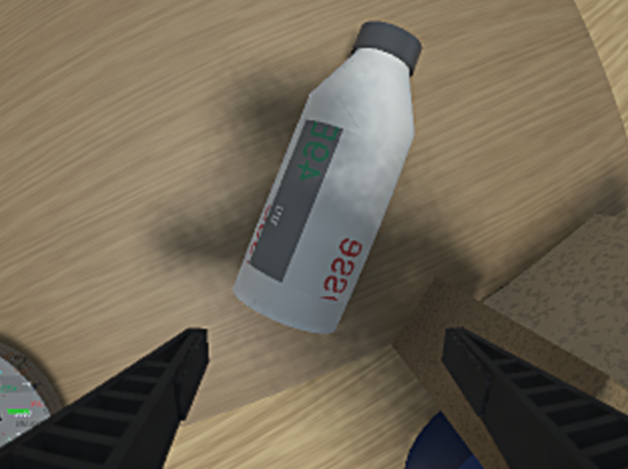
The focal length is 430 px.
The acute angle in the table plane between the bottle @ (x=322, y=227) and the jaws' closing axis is 69°.
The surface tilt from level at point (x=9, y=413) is 0°.
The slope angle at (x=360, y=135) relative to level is 3°.
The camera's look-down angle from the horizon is 81°.
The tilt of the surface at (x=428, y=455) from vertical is 0°.
